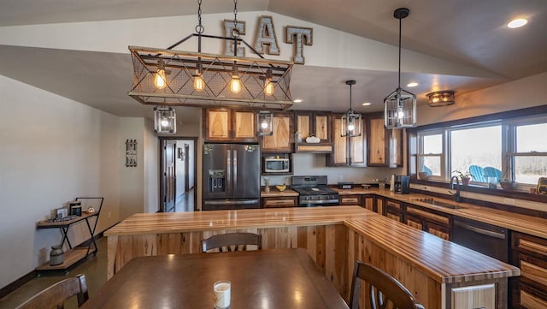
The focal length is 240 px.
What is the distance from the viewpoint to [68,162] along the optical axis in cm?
357

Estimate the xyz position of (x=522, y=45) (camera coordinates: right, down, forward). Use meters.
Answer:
(2.14, -0.93, 2.07)

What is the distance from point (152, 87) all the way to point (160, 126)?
488mm

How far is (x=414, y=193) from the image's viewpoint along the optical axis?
13.3ft

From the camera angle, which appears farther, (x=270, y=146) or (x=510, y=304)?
(x=270, y=146)

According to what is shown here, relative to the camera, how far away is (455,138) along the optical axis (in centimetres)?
362

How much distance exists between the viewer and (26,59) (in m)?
2.10

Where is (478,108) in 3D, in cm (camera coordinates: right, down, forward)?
(267, -60, 314)

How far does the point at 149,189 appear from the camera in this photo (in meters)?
5.20

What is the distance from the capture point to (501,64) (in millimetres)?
2406

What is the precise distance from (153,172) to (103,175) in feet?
3.78

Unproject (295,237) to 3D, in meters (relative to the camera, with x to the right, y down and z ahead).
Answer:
(0.20, 0.77, 2.25)

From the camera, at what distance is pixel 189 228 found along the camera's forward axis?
2.01m

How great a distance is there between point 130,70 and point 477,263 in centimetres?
306

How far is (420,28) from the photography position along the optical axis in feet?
6.69

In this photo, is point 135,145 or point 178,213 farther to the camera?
point 135,145

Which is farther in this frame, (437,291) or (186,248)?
(186,248)

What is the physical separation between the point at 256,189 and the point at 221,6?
2.66 m

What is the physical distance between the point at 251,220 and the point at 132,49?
161 cm

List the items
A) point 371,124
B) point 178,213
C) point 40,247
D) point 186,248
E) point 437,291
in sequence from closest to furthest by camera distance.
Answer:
1. point 437,291
2. point 186,248
3. point 178,213
4. point 40,247
5. point 371,124

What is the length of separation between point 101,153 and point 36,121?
1494 millimetres

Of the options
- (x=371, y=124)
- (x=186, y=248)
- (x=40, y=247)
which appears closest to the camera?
(x=186, y=248)

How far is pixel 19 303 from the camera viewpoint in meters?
2.45
